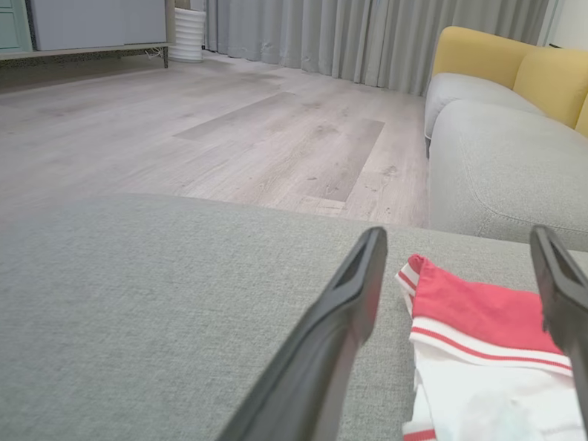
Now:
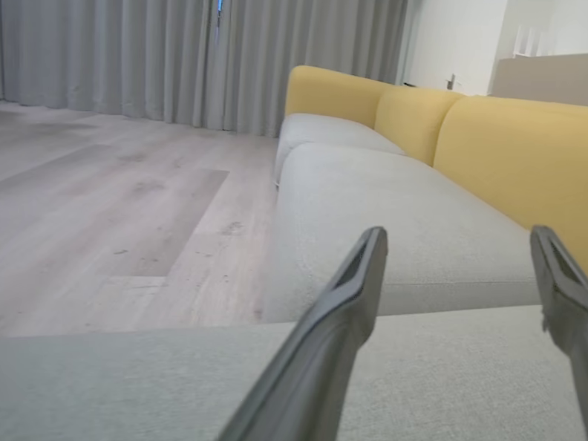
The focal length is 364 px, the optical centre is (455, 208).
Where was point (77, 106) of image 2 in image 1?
[268, 60]
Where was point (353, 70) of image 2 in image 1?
[497, 30]
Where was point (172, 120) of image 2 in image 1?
[338, 75]
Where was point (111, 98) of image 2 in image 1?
[293, 54]
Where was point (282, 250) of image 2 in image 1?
[454, 186]
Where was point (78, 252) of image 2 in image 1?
[283, 174]
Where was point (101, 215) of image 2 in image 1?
[295, 149]
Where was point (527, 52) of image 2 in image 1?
out of view
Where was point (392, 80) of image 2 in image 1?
[534, 41]
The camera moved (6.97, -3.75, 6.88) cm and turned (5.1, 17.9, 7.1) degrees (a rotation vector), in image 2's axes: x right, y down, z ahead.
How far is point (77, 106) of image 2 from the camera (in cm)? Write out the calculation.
Same point in image 1: (268, 60)
Lens distortion: too large to triangulate
Estimated depth ≈ 258.7 cm
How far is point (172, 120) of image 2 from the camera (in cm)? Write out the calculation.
Same point in image 1: (338, 75)
Lens distortion: too large to triangulate
Estimated depth ≈ 286.8 cm
